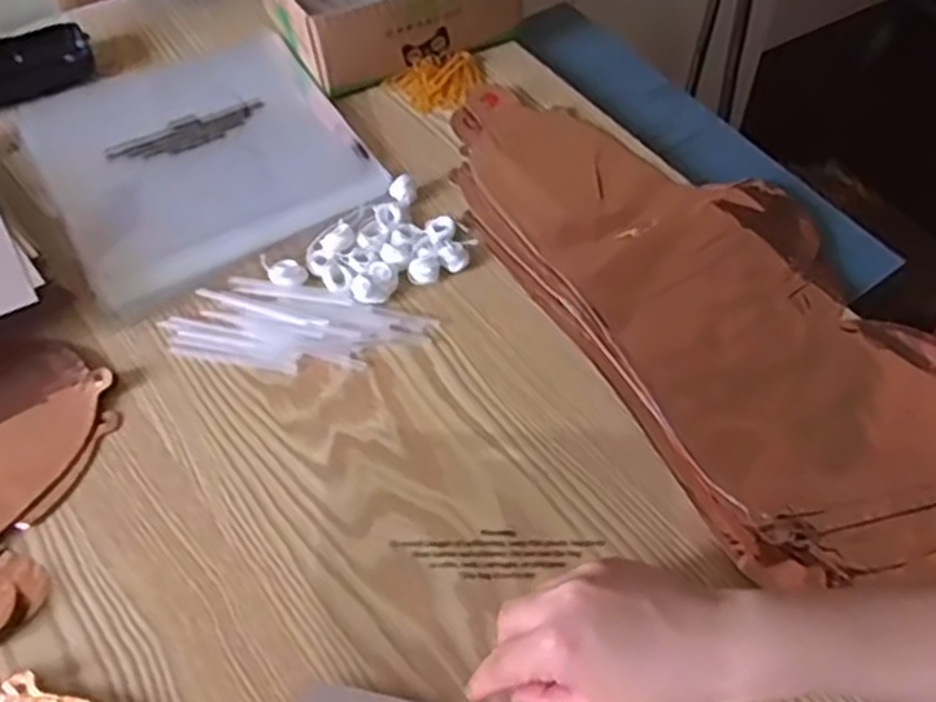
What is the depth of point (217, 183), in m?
0.602
